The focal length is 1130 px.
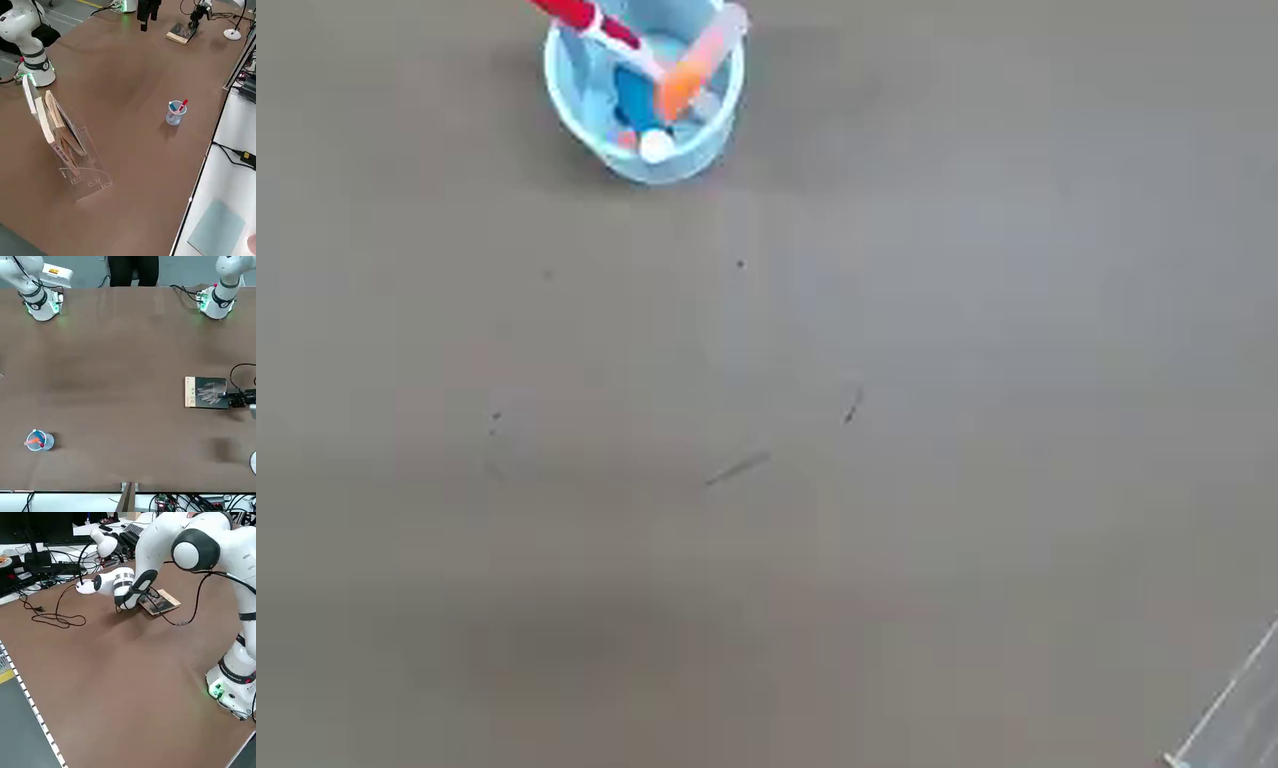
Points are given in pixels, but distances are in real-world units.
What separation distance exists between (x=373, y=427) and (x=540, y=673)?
16.2 centimetres

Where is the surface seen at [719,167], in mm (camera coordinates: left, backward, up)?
(26, -611, 116)

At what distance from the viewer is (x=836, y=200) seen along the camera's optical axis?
0.611 m

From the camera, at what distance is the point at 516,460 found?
24.23 inches

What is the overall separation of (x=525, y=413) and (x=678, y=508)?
98mm

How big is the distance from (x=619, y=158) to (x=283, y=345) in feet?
0.752

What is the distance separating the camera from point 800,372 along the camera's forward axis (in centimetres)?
61.4

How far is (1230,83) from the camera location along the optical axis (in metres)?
0.609

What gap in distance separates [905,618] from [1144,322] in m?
0.207

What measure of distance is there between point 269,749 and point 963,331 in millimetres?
446

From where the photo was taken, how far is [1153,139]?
61.0cm

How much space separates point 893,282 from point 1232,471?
0.213m

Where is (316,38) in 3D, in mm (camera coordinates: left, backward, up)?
(243, -608, 185)

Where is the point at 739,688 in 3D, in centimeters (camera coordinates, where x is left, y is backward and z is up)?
(1.5, -62.0, -16.7)

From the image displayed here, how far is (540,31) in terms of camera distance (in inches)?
23.95

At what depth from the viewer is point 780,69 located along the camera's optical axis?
0.609 m

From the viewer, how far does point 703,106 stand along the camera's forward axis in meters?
0.555

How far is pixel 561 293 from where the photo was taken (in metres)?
0.613
